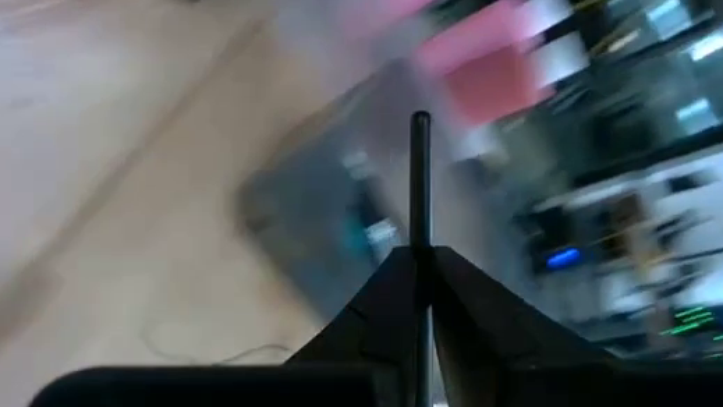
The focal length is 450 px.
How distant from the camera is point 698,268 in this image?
3.239m

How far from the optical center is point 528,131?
4.292 metres

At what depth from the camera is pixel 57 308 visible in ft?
0.537

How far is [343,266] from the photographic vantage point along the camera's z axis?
0.244 metres

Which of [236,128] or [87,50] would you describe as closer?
[87,50]

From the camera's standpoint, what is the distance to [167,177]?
21.4 centimetres

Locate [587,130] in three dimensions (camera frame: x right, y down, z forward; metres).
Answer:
(2.058, -0.666, 4.023)

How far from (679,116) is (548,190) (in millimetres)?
1182

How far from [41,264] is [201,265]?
0.207 feet

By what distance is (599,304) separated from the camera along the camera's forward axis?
3406 millimetres

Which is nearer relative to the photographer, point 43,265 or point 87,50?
point 43,265

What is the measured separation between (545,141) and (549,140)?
0.041 meters

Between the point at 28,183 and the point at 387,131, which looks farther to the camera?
the point at 387,131

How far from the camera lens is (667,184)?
3467 millimetres

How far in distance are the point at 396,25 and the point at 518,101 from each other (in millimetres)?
127

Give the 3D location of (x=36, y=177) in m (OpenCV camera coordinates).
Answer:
(-0.117, -0.009, 0.170)

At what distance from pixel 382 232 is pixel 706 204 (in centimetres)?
399.0

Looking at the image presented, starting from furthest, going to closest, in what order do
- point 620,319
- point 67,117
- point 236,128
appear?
point 620,319, point 236,128, point 67,117

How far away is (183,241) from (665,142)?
166.13 inches

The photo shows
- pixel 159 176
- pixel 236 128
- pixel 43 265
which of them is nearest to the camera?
pixel 43 265

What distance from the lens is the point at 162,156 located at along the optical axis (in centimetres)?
21.5

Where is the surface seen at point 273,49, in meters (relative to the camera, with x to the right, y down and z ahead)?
(-0.059, -0.104, 0.311)

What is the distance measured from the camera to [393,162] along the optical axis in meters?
0.365
